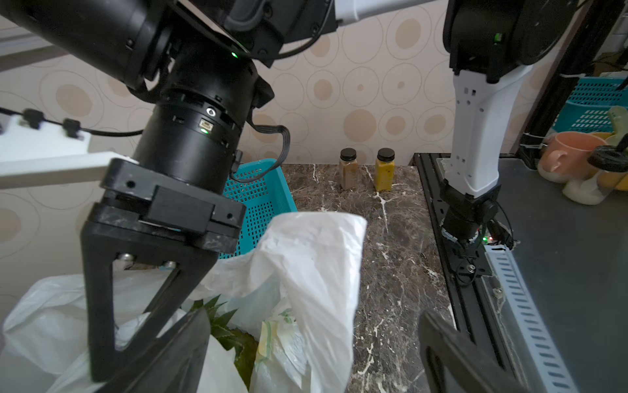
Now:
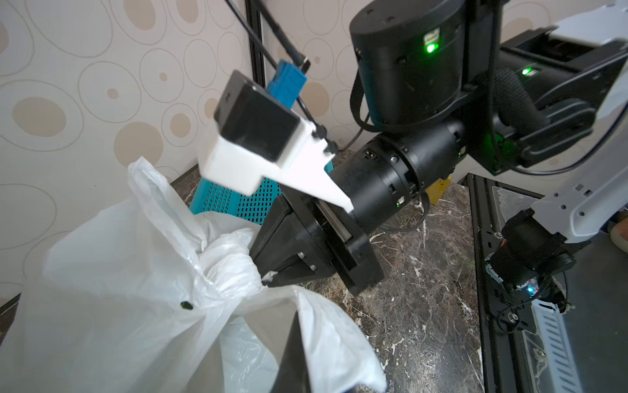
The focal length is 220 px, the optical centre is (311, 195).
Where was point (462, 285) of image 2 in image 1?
[425, 254]
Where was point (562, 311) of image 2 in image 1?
[511, 249]
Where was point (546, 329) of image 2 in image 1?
[500, 269]
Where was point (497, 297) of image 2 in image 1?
[455, 255]
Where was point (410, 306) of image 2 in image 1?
[384, 288]
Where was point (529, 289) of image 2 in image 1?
[483, 238]
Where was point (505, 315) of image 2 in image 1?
[464, 268]
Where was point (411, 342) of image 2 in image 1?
[390, 320]
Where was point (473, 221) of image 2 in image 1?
[425, 194]
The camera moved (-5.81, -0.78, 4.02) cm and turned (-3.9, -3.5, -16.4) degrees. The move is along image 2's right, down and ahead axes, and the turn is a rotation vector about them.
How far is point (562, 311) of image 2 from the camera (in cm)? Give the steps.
Match in image 1: (511, 249)
Lens distortion: small, but non-square pixels can throw off triangulation
Estimated depth ≈ 39.3 cm
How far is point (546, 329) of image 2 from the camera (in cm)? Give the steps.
Match in image 1: (500, 269)
Lens distortion: small, but non-square pixels can throw off triangulation
Estimated depth ≈ 37.2 cm
